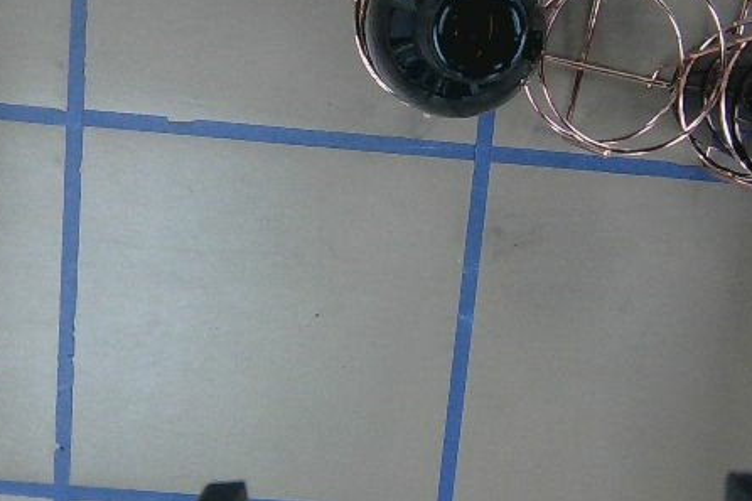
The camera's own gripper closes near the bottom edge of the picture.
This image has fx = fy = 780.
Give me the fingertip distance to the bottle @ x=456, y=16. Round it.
about 12 cm
